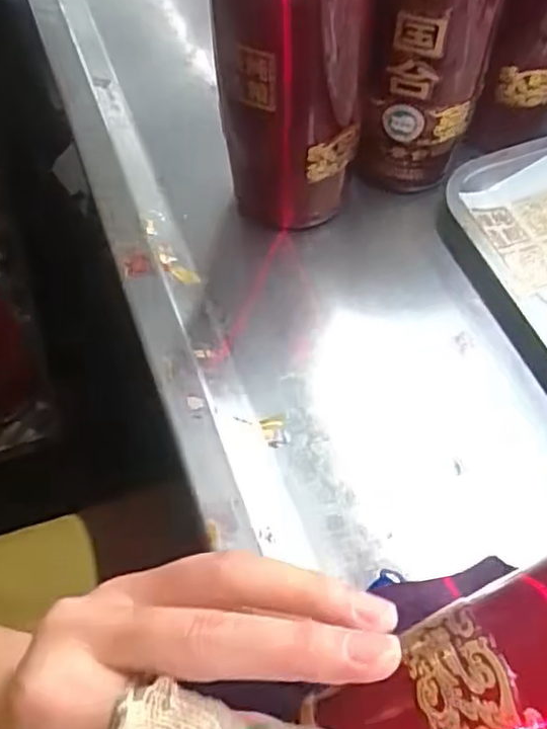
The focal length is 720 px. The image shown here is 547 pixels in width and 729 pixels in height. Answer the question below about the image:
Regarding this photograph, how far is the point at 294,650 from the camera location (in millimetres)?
193

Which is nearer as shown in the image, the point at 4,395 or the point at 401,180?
the point at 401,180

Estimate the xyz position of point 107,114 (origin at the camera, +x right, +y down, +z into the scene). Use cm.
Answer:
(-11.8, -17.8, 53.0)

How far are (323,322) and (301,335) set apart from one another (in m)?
0.02

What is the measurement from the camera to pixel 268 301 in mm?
431

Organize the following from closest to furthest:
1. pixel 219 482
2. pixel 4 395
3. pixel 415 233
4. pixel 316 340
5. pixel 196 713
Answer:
pixel 196 713
pixel 219 482
pixel 316 340
pixel 415 233
pixel 4 395

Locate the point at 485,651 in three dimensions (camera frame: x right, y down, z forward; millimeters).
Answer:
(63, 85, 205)

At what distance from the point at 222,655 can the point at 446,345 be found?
0.857 ft

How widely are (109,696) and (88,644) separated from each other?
0.056 ft

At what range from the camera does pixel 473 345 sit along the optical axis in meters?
0.42

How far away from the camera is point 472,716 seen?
0.19m

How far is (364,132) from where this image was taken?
1.478 feet

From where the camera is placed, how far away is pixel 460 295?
0.43m

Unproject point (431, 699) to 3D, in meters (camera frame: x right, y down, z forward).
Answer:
(0.046, 0.097, 0.202)

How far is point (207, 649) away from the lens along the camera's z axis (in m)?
0.20

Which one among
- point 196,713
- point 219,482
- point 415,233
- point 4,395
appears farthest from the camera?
point 4,395

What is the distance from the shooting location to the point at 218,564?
0.22 m

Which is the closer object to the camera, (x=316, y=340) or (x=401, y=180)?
(x=316, y=340)

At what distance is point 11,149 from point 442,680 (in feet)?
2.73

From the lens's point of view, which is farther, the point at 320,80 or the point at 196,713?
the point at 320,80

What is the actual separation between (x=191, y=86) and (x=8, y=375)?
3.890ft

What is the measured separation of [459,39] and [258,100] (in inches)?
4.66

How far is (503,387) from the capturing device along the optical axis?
1.310 ft
